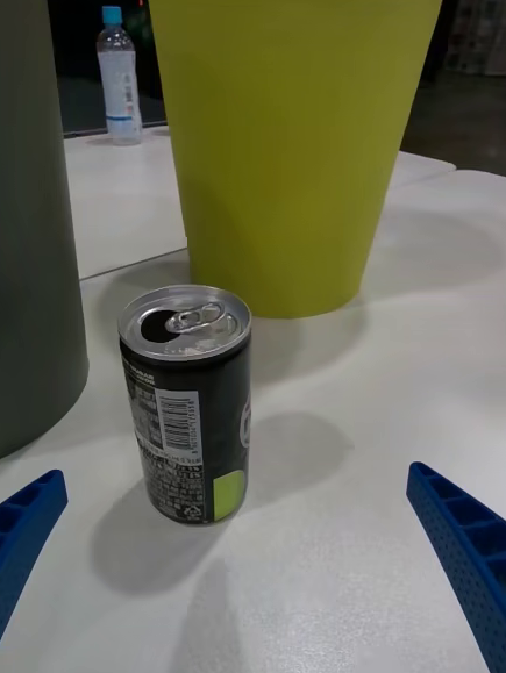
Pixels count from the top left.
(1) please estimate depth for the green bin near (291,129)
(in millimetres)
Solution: It's roughly 282 millimetres from the lens.
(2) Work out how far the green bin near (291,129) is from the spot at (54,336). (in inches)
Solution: Just about 7.3 inches.
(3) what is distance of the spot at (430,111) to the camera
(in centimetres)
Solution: It's 465.1 centimetres away.
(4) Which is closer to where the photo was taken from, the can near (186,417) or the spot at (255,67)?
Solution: Pretty sure it's the can near (186,417).
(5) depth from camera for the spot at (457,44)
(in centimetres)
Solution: Around 526.1 centimetres.
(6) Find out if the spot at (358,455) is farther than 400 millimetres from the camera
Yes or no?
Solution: No.
